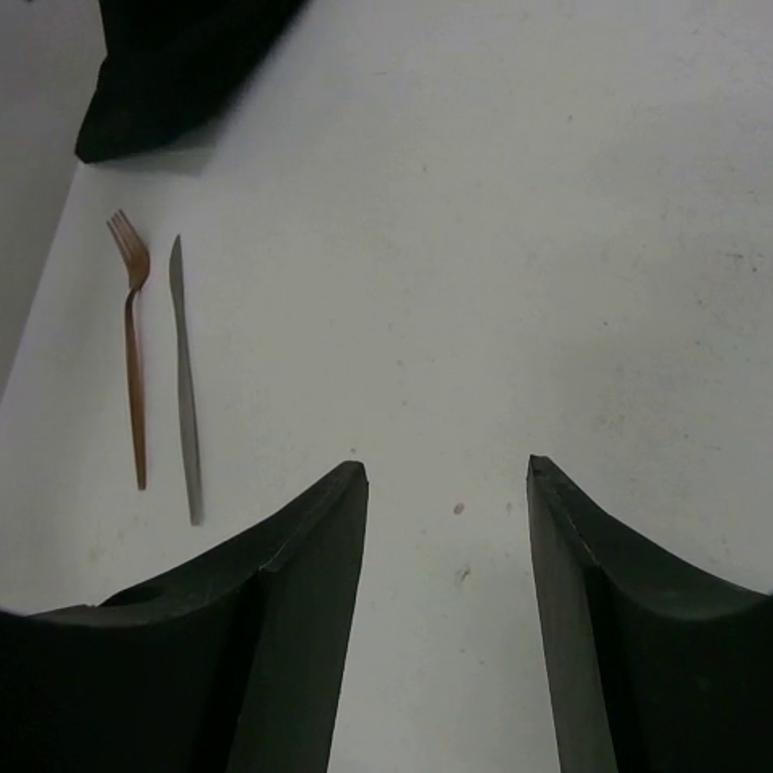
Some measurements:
- To fix the centring error on the knife at (186,379), should the camera be rotated right or left?
1: left 2: right
- 1
- In a 180-degree rotated copy of this photo, is the gripper to the right of the fork at (131,347)?
1: no 2: yes
- 1
- If I crop the image to keep only what lies right of the gripper, will the fork at (131,347) still be in the crop?
1: yes 2: no
- 2
